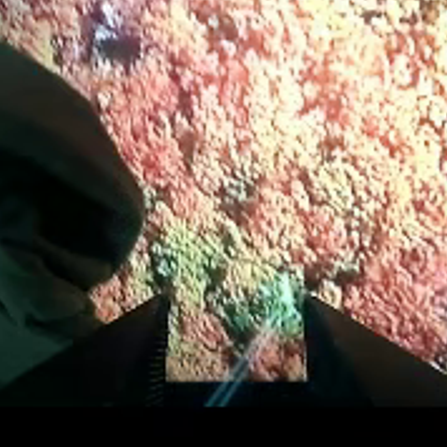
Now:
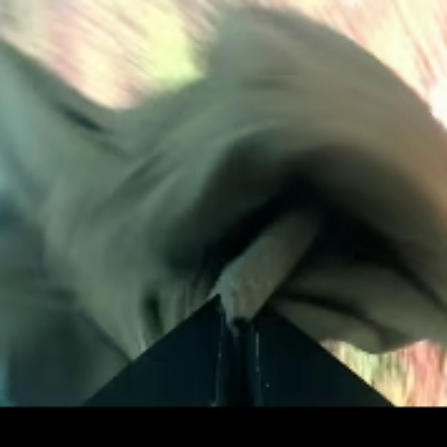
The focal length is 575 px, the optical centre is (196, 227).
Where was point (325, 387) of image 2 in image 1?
on the gripper
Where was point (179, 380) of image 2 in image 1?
on the gripper
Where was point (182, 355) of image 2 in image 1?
on the gripper
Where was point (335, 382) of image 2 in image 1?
on the gripper
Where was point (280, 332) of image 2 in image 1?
on the gripper
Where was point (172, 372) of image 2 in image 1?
on the gripper
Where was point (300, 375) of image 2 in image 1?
on the gripper
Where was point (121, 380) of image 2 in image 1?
on the gripper
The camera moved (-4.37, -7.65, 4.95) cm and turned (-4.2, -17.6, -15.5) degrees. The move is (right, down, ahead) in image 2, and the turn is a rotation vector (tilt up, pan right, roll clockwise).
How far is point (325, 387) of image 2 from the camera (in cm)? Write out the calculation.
In image 1: it moves with the camera, so can't triangulate
Depth ≈ 10.7 cm
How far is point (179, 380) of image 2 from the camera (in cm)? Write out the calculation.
In image 1: it moves with the camera, so can't triangulate
Depth ≈ 10.9 cm
